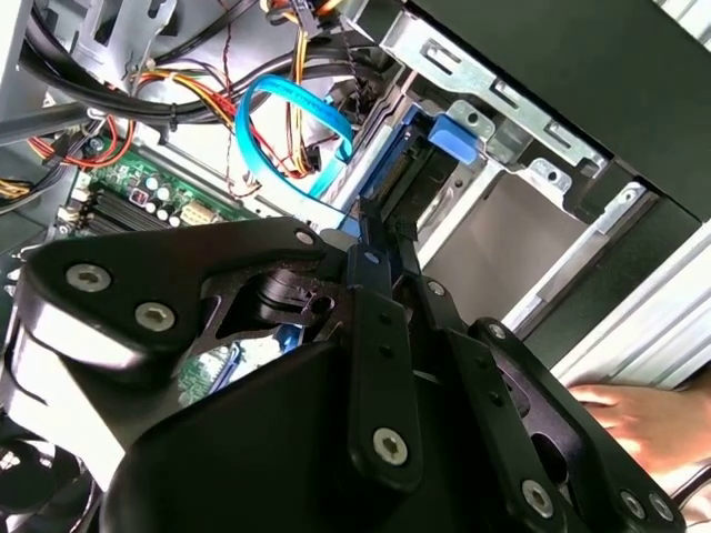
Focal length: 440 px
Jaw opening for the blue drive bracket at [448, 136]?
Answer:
about 0.4 in
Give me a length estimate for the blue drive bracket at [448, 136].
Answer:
about 0.7 in
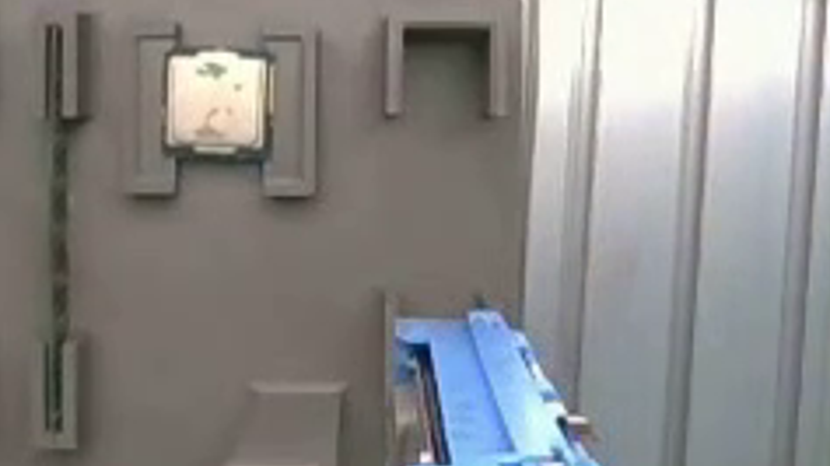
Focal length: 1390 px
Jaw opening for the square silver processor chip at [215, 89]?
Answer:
about 1.3 in
